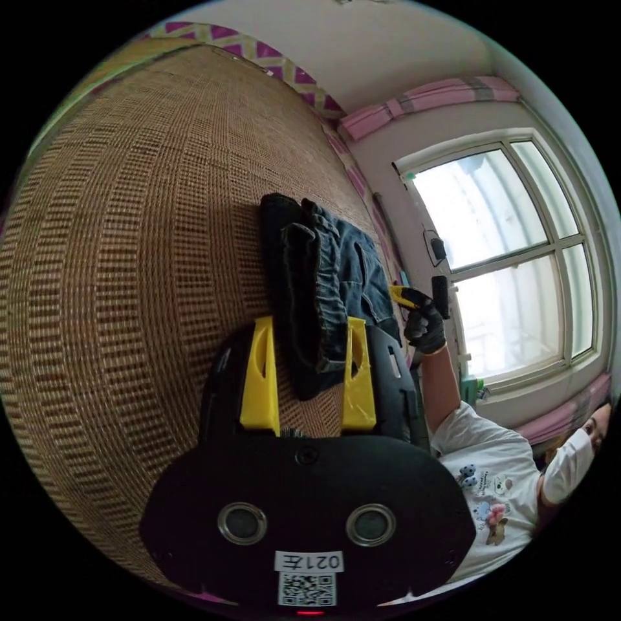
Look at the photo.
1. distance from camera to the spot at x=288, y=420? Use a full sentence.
The spot at x=288, y=420 lies at roughly 142 mm from the camera.
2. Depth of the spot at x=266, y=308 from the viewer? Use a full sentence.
From the viewpoint of this photo, the spot at x=266, y=308 is 167 mm away.
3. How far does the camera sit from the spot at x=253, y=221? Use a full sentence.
The spot at x=253, y=221 appears at a camera distance of 182 mm.
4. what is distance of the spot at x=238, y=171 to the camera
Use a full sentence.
The z-distance from the camera to the spot at x=238, y=171 is 183 mm.
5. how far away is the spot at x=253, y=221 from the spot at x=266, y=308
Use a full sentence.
In the real scene, the spot at x=266, y=308 and the spot at x=253, y=221 are separated by 102 mm, point to point.
